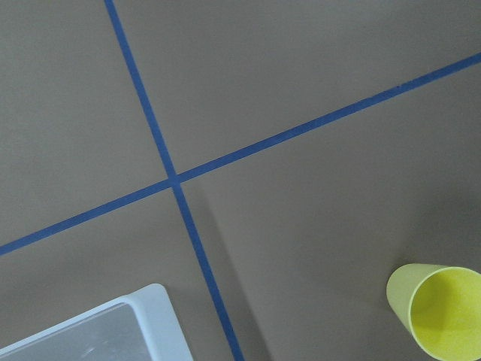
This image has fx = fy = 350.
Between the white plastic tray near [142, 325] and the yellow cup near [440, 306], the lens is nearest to the white plastic tray.
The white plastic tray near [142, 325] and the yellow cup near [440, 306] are 0.291 m apart.
